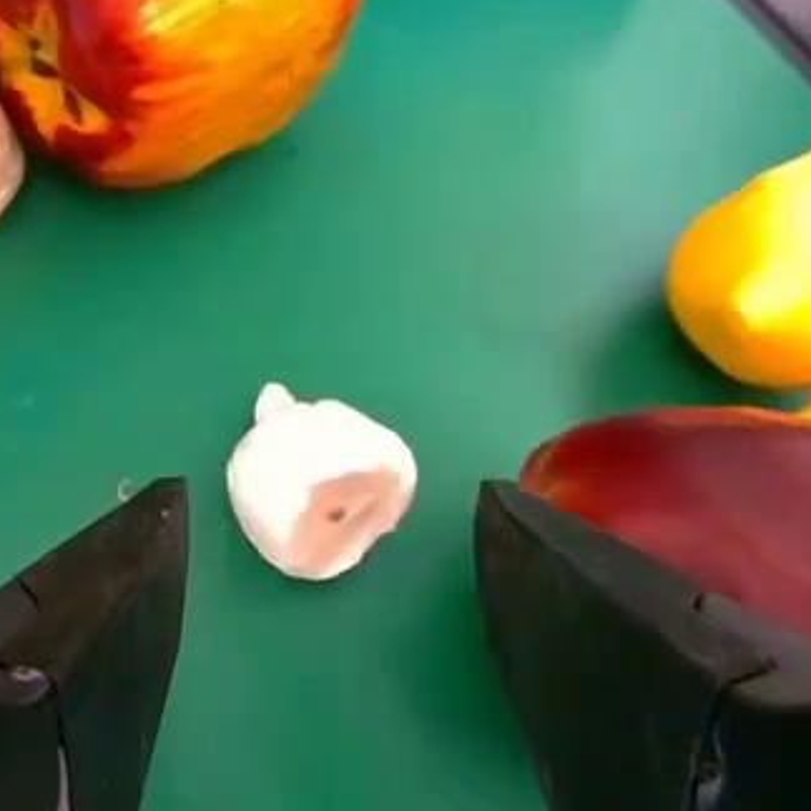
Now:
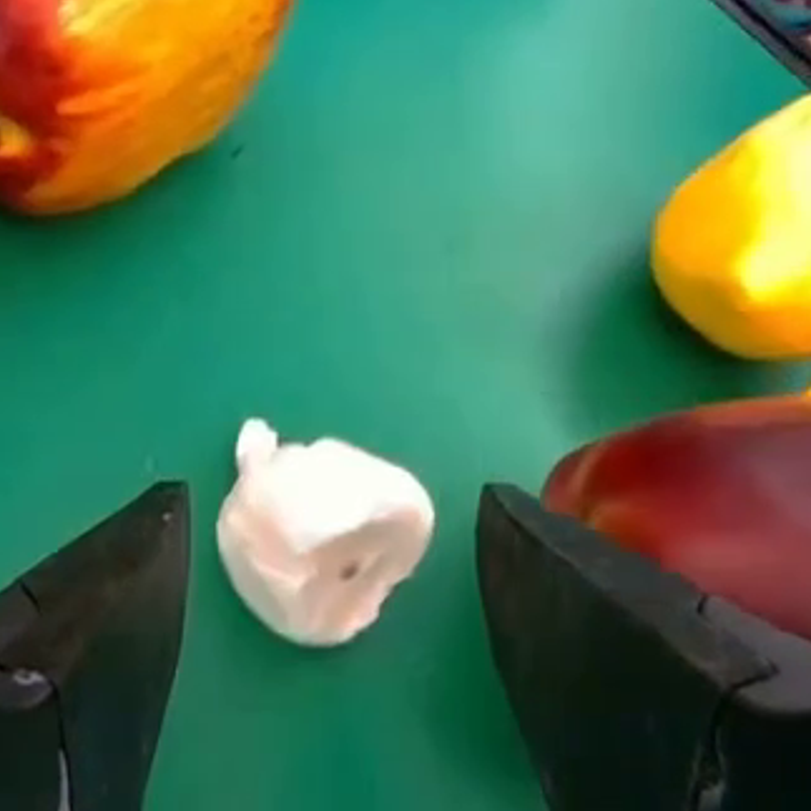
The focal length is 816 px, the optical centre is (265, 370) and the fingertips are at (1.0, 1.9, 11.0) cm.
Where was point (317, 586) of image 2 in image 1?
[306, 523]
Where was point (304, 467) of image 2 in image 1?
[307, 421]
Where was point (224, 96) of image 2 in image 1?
[284, 97]
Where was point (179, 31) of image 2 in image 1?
[246, 36]
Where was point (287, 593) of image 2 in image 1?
[279, 527]
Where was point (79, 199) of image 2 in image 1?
[145, 176]
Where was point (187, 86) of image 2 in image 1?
[249, 85]
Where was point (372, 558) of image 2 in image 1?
[358, 506]
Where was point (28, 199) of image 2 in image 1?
[101, 171]
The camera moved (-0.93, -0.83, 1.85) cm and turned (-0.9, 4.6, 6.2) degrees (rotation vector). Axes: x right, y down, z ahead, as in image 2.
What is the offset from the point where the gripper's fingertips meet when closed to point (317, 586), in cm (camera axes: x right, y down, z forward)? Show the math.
In image 1: (306, 523)
Lens distortion: small
Corrected for the turn = (306, 523) rotated by (0.9, -4.6, -6.2) degrees = (256, 508)
Shift in y = 508 - 586 = -78 px
Pixels from centre = 508 - 370 = 138 px
Depth = (focal length × move down - pixels from centre × move ahead) / shift = (816 × (-0.83) - 138 × 1.85) / (-78) = (-677.28 - 255.3) / (-78) = -932.58 / (-78) = 12.0 cm
Right of the camera = (x - centre x) × depth / focal length = (317 - 265) × 12.0 / 816 = 0.8 cm
Down from the camera = (y - centre y) × depth / focal length = (586 - 370) × 12.0 / 816 = 3.2 cm
Offset = (right, down, depth) - fingertips = (0.8, 3.2, 12.0) - (1.0, 1.9, 11.0) = (-0.2, 1.3, 1.0) cm
Between the fingers? maybe
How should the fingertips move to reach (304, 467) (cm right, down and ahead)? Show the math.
In image 1: (307, 421)
Lens distortion: small
Corrected for the turn = (307, 421) rotated by (0.9, -4.6, -6.2) degrees = (246, 407)
Shift in y = 407 - 467 = -60 px
Pixels from centre = 407 - 370 = 37 px
Depth = (focal length × move down - pixels from centre × move ahead) / shift = (816 × (-0.83) - 37 × 1.85) / (-60) = (-677.28 - 68.45) / (-60) = -745.73 / (-60) = 12.4 cm
Right of the camera = (x - centre x) × depth / focal length = (304 - 265) × 12.4 / 816 = 0.6 cm
Down from the camera = (y - centre y) × depth / focal length = (467 - 370) × 12.4 / 816 = 1.5 cm
Offset = (right, down, depth) - fingertips = (0.6, 1.5, 12.4) - (1.0, 1.9, 11.0) = (-0.4, -0.4, 1.4) cm
Between the fingers? no
